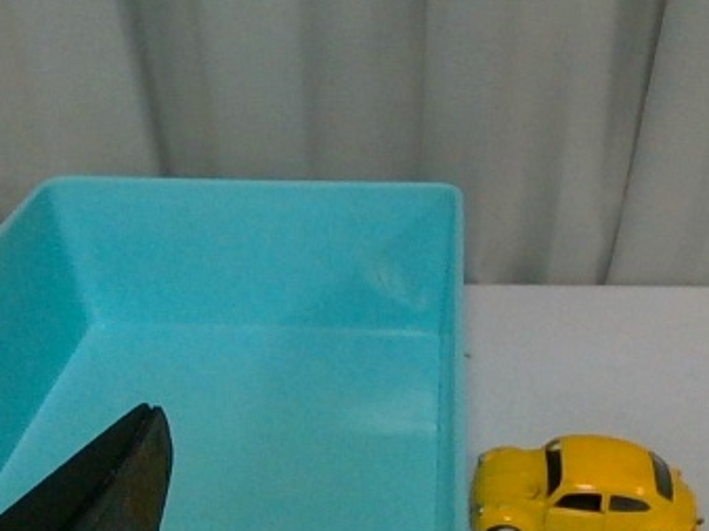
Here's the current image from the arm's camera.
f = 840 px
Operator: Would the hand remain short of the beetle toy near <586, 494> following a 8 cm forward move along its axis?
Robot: Yes.
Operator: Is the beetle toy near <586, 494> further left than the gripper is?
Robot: No.
